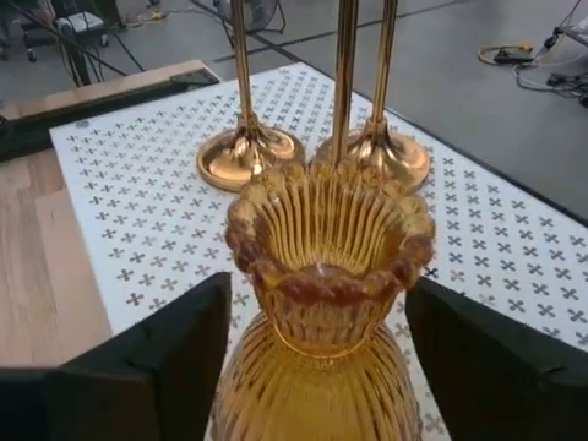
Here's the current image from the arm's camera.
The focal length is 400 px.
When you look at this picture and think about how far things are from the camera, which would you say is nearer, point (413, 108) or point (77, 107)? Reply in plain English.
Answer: Going with point (77, 107).
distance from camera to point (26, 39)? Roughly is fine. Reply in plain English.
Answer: It's roughly 280 cm from the lens.
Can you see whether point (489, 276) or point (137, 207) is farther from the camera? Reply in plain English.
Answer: Point (137, 207) is deeper.
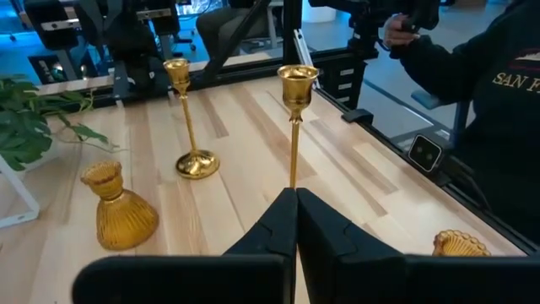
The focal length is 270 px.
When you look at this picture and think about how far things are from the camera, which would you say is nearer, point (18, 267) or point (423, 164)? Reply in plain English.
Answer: Going with point (18, 267).
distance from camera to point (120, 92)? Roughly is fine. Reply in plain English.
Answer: It's roughly 59 cm from the lens.
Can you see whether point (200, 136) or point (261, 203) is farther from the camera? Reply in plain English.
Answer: Point (200, 136) is deeper.
